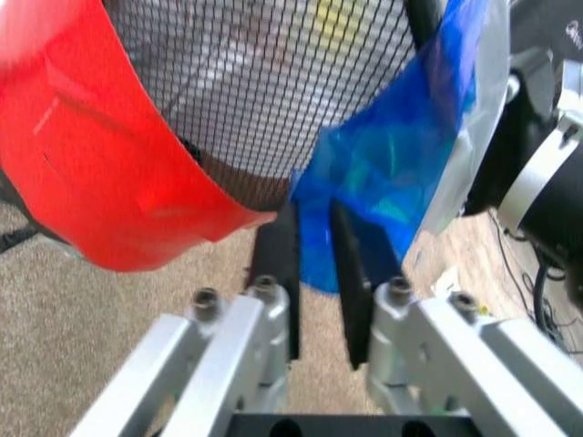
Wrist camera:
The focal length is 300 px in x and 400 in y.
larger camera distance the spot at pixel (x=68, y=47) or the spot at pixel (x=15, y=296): spot at pixel (x=15, y=296)
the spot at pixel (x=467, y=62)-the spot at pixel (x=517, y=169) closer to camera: spot at pixel (x=467, y=62)
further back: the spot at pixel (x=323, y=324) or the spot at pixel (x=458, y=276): spot at pixel (x=458, y=276)
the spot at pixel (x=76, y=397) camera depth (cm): 31.4
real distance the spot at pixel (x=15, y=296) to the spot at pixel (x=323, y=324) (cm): 44.8
